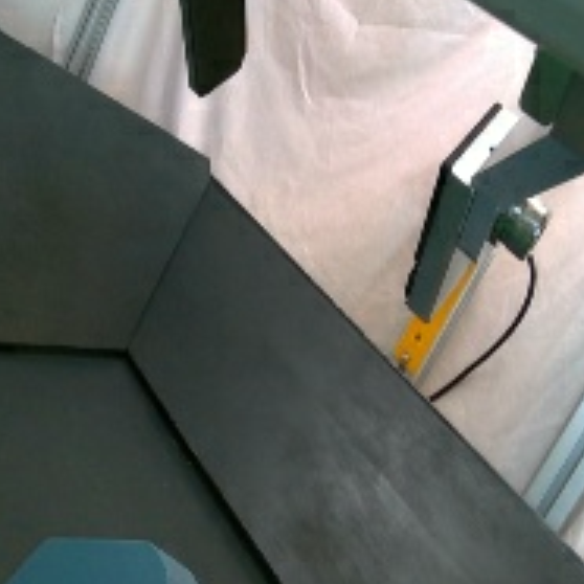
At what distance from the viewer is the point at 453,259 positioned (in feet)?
0.382

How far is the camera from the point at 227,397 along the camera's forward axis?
1.606ft

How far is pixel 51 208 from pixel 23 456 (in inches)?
7.05

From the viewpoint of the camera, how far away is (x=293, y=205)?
0.715 metres

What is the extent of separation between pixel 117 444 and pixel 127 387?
0.072m

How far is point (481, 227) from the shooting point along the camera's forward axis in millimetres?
107

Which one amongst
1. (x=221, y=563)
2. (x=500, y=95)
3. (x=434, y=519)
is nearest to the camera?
(x=221, y=563)

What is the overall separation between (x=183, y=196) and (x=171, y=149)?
0.046m

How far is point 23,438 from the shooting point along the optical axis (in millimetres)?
354

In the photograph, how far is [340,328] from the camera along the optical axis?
53.8 cm

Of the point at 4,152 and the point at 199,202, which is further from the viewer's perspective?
the point at 199,202

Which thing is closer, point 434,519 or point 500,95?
point 434,519

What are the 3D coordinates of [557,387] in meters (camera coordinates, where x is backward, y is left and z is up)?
(-0.534, -0.284, -0.077)

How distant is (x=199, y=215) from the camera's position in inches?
24.17

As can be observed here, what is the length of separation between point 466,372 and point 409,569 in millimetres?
216

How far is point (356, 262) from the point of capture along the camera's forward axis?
0.639 m

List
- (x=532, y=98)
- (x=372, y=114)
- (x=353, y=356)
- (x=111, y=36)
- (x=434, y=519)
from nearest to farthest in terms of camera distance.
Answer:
(x=532, y=98)
(x=434, y=519)
(x=353, y=356)
(x=372, y=114)
(x=111, y=36)

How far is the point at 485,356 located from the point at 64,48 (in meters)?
0.862

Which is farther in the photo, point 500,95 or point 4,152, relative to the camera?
point 500,95

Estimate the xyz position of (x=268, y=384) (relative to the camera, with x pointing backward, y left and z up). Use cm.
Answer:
(-49.8, 2.4, -6.9)

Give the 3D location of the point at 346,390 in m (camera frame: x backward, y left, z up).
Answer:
(-0.500, -0.055, -0.074)

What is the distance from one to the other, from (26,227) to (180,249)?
0.191 meters

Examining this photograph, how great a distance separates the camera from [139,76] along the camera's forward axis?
87.7cm
